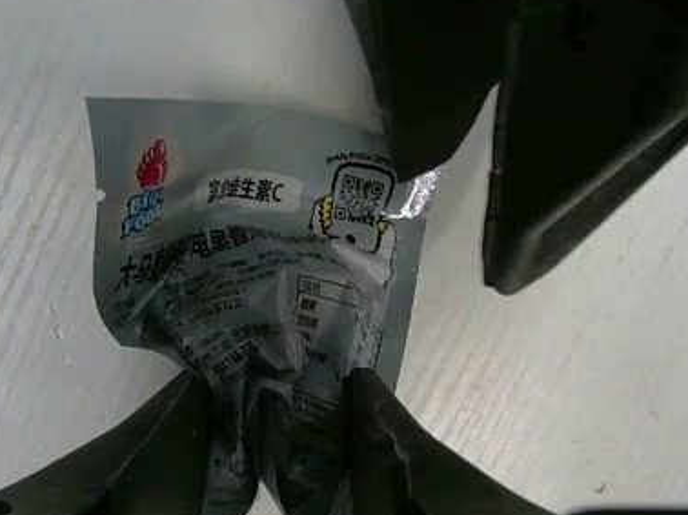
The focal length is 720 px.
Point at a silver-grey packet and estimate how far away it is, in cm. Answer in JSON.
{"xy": [259, 232], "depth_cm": 14.3}
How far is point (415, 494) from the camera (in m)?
0.083
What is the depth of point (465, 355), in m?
0.176
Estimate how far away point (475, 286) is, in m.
0.174
